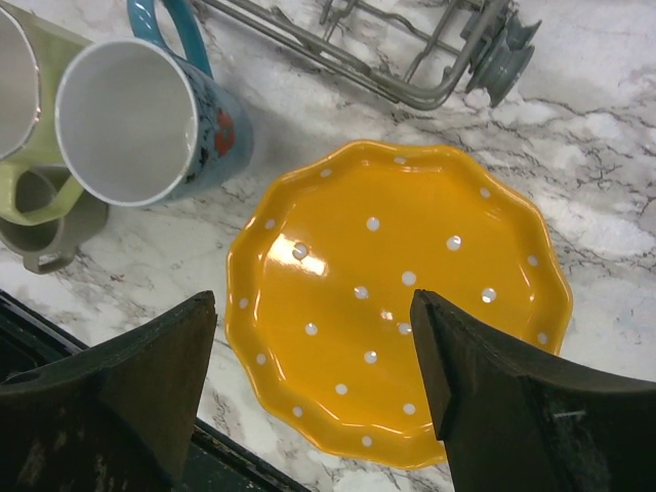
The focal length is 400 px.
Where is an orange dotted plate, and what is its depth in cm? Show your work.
Pixel: (367, 226)
Endpoints: (266, 407), (502, 186)
Apparent size = sqrt((502 - 266)^2 + (407 - 186)^2) = 323 px
Actual size ≈ 19.2 cm
Depth = focal length * actual size / apparent size = 400 * 19.2 / 323 = 23.8 cm
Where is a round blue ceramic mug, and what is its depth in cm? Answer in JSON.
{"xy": [151, 133], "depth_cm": 24.6}
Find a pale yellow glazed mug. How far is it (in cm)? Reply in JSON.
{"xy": [37, 50], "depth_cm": 19.3}
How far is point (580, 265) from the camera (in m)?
0.260
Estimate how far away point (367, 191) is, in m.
0.231
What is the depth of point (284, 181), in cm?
22.6
